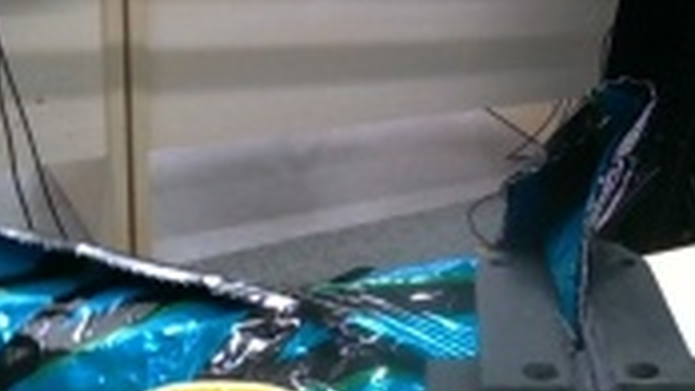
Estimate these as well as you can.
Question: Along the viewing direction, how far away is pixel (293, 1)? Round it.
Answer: 1.6 metres or so.

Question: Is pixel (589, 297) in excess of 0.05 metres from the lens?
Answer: Yes

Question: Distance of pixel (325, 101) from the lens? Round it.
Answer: About 1.7 metres.

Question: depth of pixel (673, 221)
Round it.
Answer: Roughly 1.6 metres.

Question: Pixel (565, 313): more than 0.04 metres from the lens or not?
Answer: Yes

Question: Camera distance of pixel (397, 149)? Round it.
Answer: The depth is 2.2 metres.

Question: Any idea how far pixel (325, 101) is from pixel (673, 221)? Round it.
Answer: Estimated: 0.7 metres.

